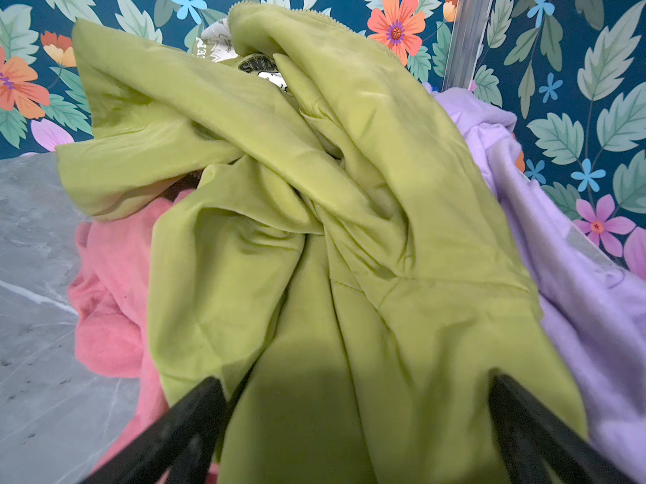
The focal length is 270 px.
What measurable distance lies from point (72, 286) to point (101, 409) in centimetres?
9.0

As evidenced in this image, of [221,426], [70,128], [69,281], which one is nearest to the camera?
[221,426]

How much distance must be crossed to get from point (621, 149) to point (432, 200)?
0.260 metres

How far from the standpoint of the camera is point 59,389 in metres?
0.195

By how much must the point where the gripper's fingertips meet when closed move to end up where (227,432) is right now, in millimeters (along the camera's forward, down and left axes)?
(1, 11, 41)

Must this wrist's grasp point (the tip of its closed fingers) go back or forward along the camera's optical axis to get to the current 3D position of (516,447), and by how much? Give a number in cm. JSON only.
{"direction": "back", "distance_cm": 2.2}

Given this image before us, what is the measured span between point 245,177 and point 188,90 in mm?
51

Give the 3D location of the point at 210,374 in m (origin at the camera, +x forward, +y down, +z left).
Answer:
(0.103, 0.044, 0.039)

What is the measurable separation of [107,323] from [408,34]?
0.458m

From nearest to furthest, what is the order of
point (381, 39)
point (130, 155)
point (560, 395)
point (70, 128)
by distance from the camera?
point (560, 395), point (130, 155), point (381, 39), point (70, 128)

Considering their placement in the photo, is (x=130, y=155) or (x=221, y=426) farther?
(x=130, y=155)

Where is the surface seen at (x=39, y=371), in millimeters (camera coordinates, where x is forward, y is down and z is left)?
(205, 79, 183)

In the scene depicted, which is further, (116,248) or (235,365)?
(116,248)

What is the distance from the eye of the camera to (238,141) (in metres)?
0.140

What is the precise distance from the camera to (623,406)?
87 mm

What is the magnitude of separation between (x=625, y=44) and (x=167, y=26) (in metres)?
0.479

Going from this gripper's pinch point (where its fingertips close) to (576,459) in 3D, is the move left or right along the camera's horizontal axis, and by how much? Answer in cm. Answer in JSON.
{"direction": "right", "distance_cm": 4.3}

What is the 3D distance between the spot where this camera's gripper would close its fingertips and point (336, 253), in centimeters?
5.6

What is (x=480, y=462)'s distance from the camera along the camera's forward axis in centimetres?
7.9

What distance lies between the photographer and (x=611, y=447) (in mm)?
88

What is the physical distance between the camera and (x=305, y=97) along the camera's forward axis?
0.533 feet

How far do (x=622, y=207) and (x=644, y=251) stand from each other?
42mm

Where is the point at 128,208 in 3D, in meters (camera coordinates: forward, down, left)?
(0.182, -0.020, 0.118)

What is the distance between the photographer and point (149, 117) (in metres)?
0.173

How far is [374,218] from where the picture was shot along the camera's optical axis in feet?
0.392

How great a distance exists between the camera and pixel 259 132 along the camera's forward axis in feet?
0.448

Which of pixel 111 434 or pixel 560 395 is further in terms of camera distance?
pixel 111 434
